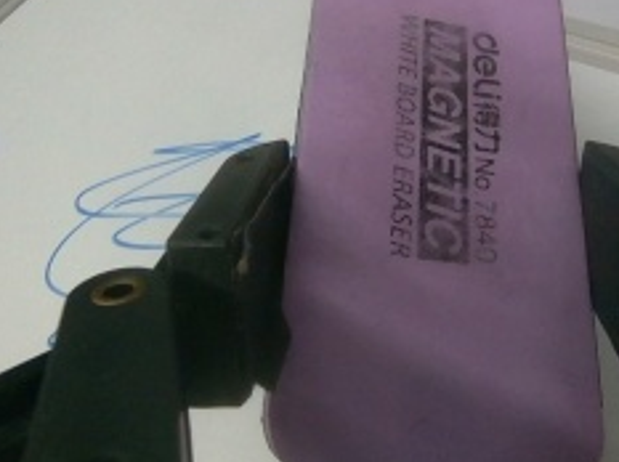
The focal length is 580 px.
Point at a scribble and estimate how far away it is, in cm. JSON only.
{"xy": [136, 197], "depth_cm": 22.3}
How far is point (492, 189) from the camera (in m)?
0.091
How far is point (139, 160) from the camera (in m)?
0.233
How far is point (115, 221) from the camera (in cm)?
21.9
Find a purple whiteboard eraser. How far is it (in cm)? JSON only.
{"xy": [442, 383], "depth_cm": 7.9}
